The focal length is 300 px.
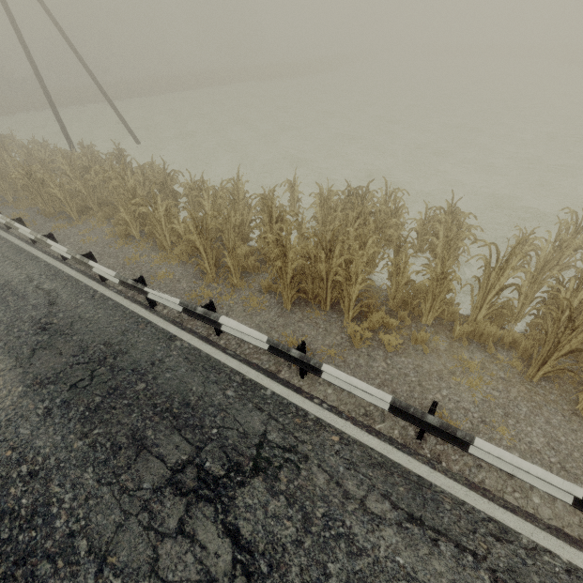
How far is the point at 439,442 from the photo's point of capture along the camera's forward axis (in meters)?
4.36

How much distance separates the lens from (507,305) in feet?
19.6

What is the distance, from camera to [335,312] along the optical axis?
657 centimetres

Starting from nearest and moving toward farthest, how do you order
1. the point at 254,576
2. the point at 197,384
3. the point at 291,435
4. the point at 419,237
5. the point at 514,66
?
the point at 254,576 < the point at 291,435 < the point at 197,384 < the point at 419,237 < the point at 514,66

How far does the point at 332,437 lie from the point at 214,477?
170 cm

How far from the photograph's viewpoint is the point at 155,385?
17.0ft

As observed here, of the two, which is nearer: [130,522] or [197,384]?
[130,522]

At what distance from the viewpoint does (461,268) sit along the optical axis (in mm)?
8305

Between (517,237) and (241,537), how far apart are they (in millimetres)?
8330

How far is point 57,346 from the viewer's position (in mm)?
5961

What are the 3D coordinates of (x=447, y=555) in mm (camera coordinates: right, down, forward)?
(1718, 2905, 3303)

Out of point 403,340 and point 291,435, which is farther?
point 403,340

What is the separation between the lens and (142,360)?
18.4ft

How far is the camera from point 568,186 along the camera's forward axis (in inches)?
478

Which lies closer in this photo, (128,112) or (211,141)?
(211,141)

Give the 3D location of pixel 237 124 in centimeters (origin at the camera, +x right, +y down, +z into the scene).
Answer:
(-444, -1365, 2452)

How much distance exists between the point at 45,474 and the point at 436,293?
265 inches

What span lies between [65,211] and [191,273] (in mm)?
7466

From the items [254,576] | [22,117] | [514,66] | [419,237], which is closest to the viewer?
[254,576]

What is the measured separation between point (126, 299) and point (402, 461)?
21.4 ft

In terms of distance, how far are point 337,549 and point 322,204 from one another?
7.51m

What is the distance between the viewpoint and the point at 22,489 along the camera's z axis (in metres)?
4.01
